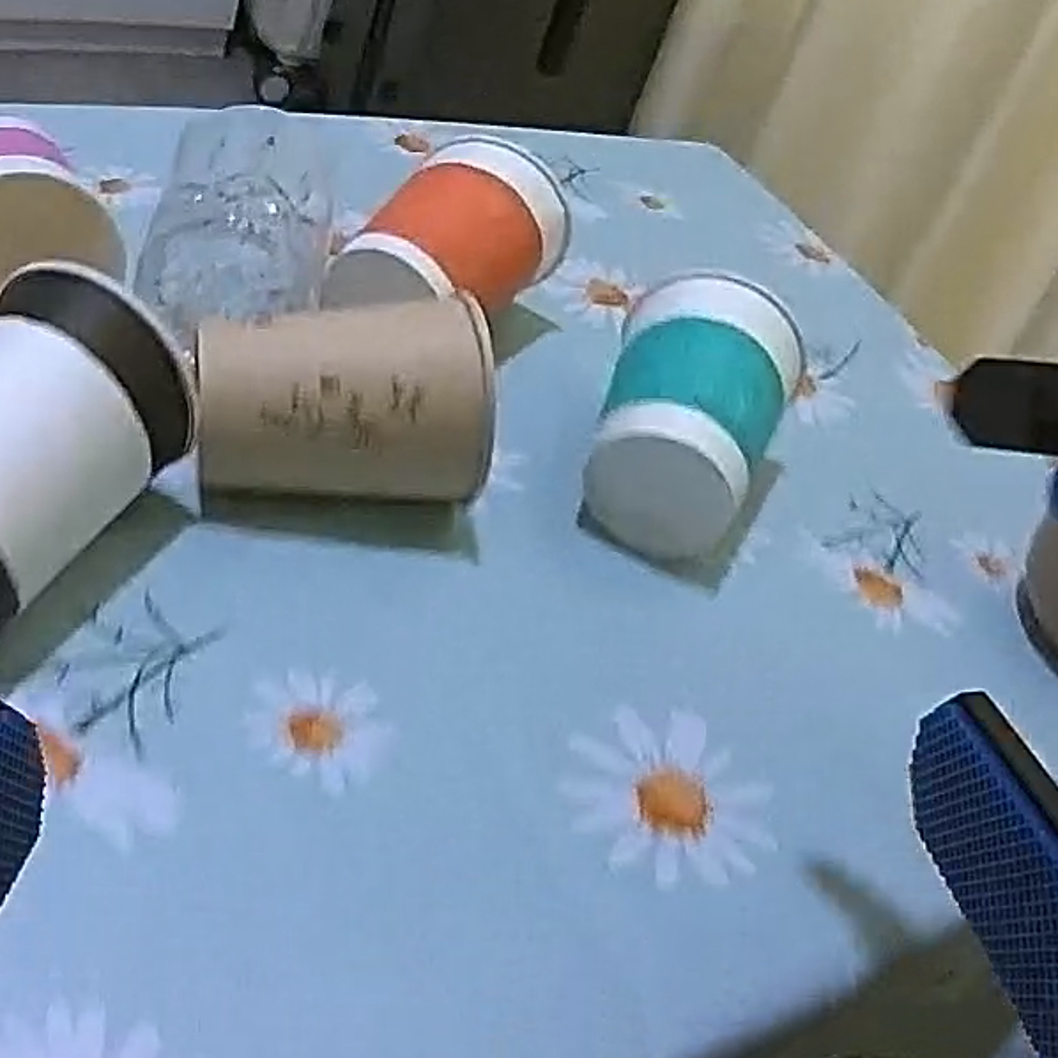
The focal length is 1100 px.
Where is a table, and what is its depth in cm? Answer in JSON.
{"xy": [407, 991], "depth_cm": 23.0}
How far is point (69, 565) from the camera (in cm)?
30.1
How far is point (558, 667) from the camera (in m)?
0.327
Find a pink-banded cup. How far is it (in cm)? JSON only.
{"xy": [4, 230], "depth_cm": 33.0}
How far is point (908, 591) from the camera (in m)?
0.405
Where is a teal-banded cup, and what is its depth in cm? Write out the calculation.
Location: (690, 413)
Edges: (607, 382), (770, 449)
Apparent size = √((770 − 607)² + (449 − 382)²) = 176 px
True size ≈ 6.1 cm
Depth = focal length × true size / apparent size = 1100 × 6.1 / 176 = 38.1 cm
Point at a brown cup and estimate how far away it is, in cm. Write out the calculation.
Location: (340, 402)
Edges: (195, 401), (496, 401)
Apparent size = 496 − 195 = 301 px
True size ≈ 9.0 cm
Depth = focal length × true size / apparent size = 1100 × 9.0 / 301 = 32.9 cm
